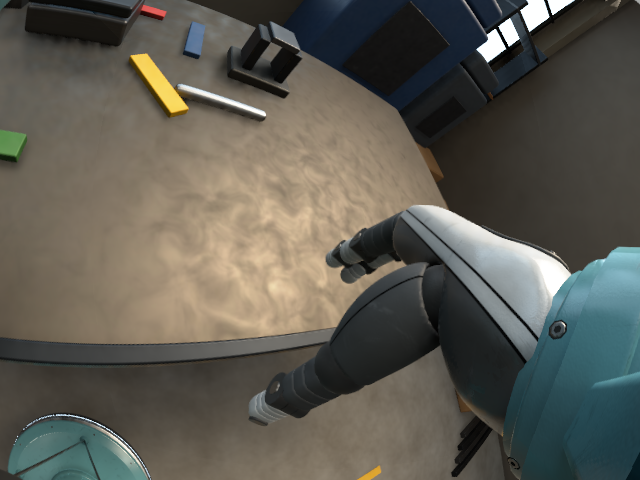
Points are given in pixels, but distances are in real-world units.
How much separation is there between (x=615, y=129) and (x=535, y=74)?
1.100 m

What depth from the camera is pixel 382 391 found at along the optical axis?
5.171ft

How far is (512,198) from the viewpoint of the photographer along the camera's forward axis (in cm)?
253.9

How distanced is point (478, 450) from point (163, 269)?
299.1cm

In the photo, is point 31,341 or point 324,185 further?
point 324,185

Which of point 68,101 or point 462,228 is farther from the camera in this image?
point 68,101

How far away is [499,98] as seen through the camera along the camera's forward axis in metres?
2.626

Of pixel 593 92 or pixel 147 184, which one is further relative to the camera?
pixel 593 92

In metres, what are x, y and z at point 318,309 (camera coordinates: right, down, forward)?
(-0.003, 0.119, 0.491)

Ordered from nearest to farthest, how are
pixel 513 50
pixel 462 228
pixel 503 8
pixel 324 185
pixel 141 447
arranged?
pixel 462 228
pixel 324 185
pixel 141 447
pixel 503 8
pixel 513 50

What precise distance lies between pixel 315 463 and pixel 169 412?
724 mm

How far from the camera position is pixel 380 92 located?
6.062 feet

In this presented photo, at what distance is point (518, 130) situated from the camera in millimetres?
2475

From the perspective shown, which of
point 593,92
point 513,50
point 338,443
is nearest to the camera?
point 338,443

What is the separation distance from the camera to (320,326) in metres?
0.476

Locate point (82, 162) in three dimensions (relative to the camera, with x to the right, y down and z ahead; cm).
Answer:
(-34.9, -11.4, 31.8)

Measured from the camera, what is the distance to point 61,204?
27.8 centimetres

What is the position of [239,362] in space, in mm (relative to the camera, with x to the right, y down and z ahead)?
(-347, 528, 1148)

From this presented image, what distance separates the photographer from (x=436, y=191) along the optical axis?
120.2cm

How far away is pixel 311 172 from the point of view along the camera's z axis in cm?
65.8

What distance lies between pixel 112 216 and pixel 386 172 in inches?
31.85

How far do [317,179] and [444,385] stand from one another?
2.128m

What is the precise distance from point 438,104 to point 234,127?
2289mm
